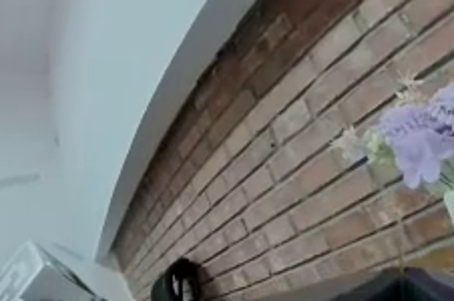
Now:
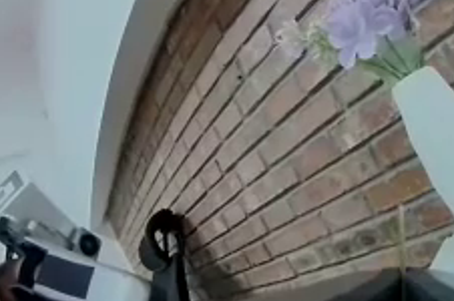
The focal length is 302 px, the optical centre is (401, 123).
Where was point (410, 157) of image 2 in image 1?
[445, 237]
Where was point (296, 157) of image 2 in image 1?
[328, 227]
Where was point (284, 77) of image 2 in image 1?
[320, 152]
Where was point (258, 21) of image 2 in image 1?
[294, 94]
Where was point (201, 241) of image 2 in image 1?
[218, 291]
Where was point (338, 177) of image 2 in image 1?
[370, 250]
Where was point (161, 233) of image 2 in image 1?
[176, 279]
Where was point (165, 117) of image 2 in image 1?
[188, 169]
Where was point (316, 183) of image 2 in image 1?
[347, 253]
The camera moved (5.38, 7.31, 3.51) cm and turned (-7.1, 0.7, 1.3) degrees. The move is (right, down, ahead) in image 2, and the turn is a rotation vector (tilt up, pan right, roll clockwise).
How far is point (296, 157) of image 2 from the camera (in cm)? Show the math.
In image 1: (328, 227)
Lens distortion: small
Without the rotation = (328, 227) rotated by (7.1, -0.7, -1.3) degrees = (329, 188)
Disparity in x = 329 - 296 = 33 px
Pixels from centre = 329 - 401 = -72 px
Depth = (focal length × move right - pixels from centre × move ahead) / disparity = (302 × 5.38 - (-72) × 3.51) / 33 = (1624.76 - (-252.72)) / 33 = 1877.48 / 33 = 56.9 cm
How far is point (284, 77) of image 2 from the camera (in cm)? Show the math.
In image 1: (320, 152)
Lens distortion: too large to triangulate
Depth ≈ 53.3 cm
